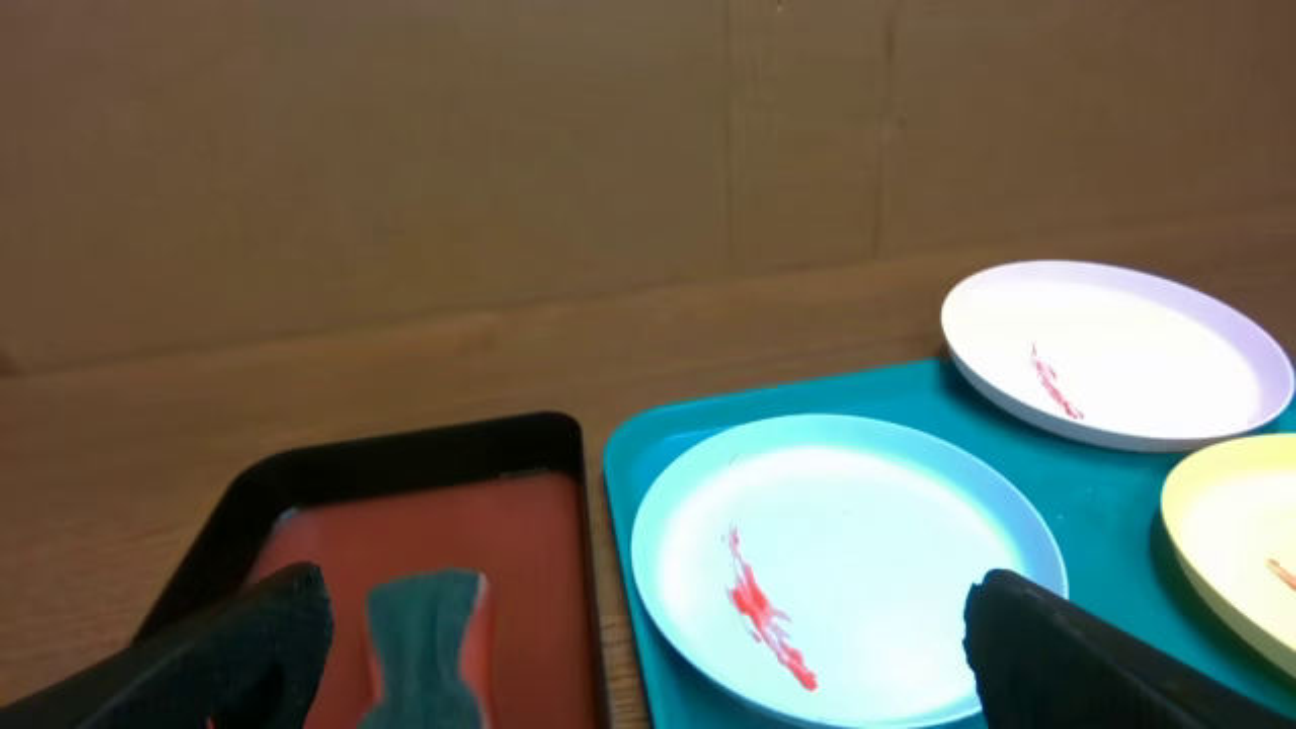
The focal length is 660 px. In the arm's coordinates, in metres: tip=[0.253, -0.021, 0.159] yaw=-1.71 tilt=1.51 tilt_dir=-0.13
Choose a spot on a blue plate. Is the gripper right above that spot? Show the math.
Blue plate: pixel (851, 568)
Where the gripper would land: below the picture
Error right in the picture ≈ 0.081 m
Error up in the picture ≈ 0.154 m
Picture right, in the arm's axes = (cos(yaw), sin(yaw)) = (cos(-1.71), sin(-1.71)) = (-0.139, -0.990)
Picture up, in the arm's axes = (-sin(yaw), cos(yaw)) = (0.990, -0.139)
Move = error right × picture right + error up × picture up = 0.081 × (-0.139, -0.990) + 0.154 × (0.990, -0.139) = (0.141, -0.102) m
Target = tip + move = (0.253, -0.021) + (0.141, -0.102) = (0.394, -0.123) m
Length of the move = √(0.141² + (-0.102)²) = 0.174 m
Lined up (within 0.02 m)? 0.174 ≥ 0.02, so no
